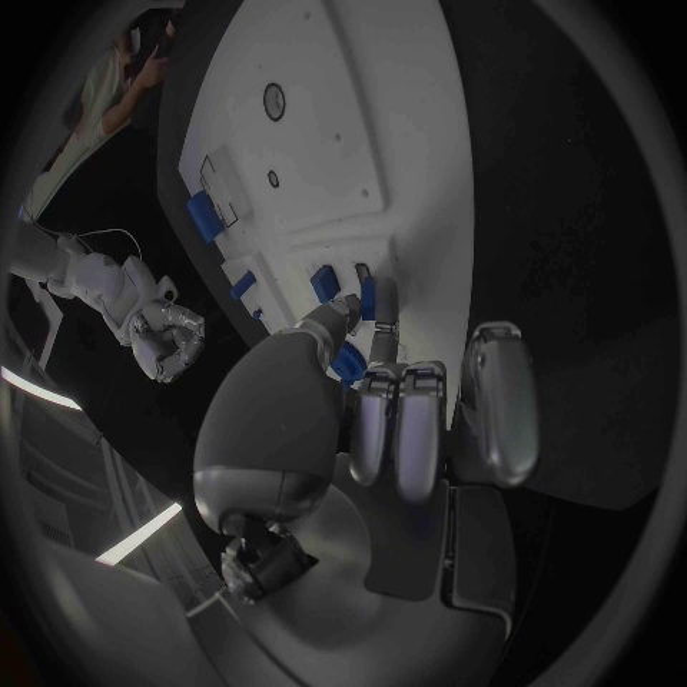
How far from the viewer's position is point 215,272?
1.333 ft

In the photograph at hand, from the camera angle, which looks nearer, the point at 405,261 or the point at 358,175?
the point at 358,175

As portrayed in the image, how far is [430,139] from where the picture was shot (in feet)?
0.228

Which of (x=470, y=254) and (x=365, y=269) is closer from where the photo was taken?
(x=470, y=254)

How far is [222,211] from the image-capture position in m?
0.178

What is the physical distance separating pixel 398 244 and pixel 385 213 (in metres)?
0.018

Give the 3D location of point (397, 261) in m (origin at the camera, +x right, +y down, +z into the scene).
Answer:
(0.035, -0.045, 0.126)

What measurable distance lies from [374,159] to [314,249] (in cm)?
8.2

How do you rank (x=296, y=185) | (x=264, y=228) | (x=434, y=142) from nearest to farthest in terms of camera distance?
1. (x=434, y=142)
2. (x=296, y=185)
3. (x=264, y=228)

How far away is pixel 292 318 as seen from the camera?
0.904 feet

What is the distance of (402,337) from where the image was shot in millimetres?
172

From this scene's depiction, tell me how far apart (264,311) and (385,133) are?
0.892 ft

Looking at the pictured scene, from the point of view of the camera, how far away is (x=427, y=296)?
13.1 centimetres

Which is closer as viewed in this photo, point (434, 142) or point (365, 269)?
point (434, 142)

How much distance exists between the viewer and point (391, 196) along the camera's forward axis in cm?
10.1

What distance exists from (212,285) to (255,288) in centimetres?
36.9

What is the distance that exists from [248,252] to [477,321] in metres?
0.268

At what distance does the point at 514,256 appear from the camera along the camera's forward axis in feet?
0.266

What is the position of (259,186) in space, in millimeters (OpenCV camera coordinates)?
(-78, -114, 144)

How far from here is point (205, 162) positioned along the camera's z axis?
13.2 centimetres

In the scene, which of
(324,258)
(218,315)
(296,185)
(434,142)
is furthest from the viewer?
(218,315)

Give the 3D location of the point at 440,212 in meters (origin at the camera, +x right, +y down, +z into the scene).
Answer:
(0.052, -0.058, 0.091)

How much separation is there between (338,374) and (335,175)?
19.0 centimetres
